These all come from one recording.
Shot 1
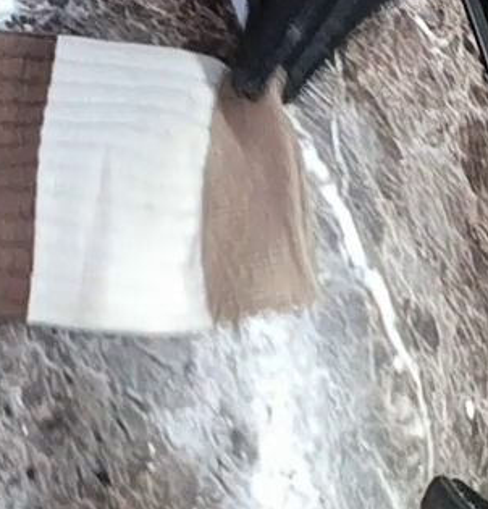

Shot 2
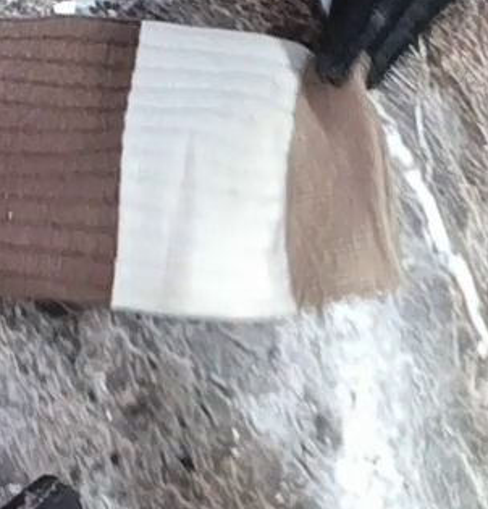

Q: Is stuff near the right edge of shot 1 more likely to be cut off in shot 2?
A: yes
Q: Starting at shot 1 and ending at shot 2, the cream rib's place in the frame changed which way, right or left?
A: right
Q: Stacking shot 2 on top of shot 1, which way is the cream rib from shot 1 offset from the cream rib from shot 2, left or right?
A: left
